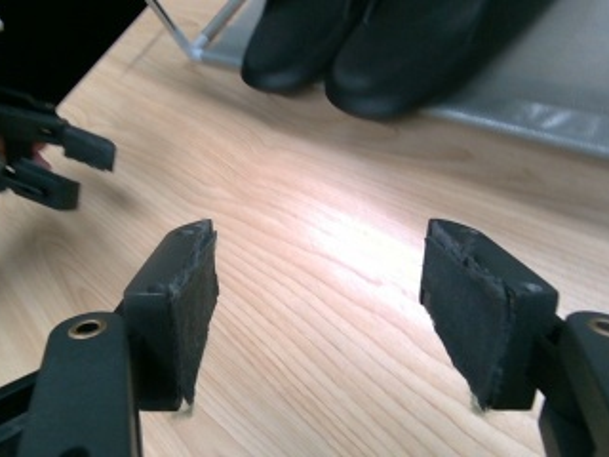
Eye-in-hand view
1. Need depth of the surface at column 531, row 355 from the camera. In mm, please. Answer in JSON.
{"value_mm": 73}
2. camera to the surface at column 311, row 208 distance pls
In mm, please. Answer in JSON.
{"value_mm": 277}
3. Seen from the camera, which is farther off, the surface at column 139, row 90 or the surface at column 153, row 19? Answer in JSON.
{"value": "surface at column 153, row 19"}
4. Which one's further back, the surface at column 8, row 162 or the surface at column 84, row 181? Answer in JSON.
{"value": "surface at column 84, row 181"}
